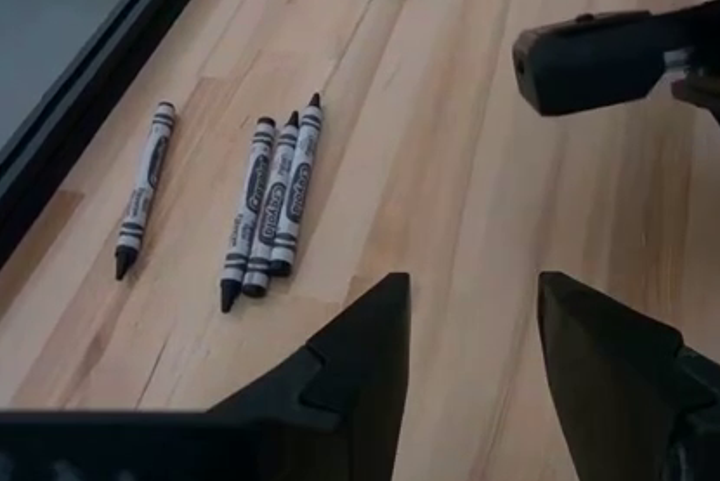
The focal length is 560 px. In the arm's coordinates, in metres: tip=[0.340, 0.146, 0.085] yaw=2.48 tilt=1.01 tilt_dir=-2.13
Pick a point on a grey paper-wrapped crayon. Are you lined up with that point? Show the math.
Grey paper-wrapped crayon: at (266, 127)
Going straight down, the gripper lands at: (511, 426)
Offset right in the image ≈ -0.097 m
Offset up in the image ≈ 0.127 m
Image right, in the arm's axes = (cos(yaw), sin(yaw)) = (cos(2.48), sin(2.48)) = (-0.789, 0.614)
Image up, in the arm's axes = (-sin(yaw), cos(yaw)) = (-0.614, -0.789)
Move = offset right · image right + offset up · image up = -0.097 · (-0.789, 0.614) + 0.127 · (-0.614, -0.789) = (-0.001, -0.160) m
Target = tip + move = (0.340, 0.146) + (-0.001, -0.160) = (0.339, -0.014) m
Length of the move = √((-0.001)² + (-0.160)²) = 0.160 m
Lined up (within 0.02 m)? 0.160 ≥ 0.02, so no
